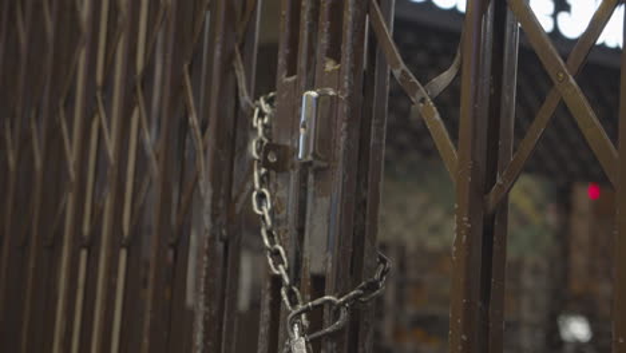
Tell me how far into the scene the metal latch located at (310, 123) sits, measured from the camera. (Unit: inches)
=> about 66.0 inches
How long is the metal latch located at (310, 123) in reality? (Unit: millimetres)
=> about 88 millimetres
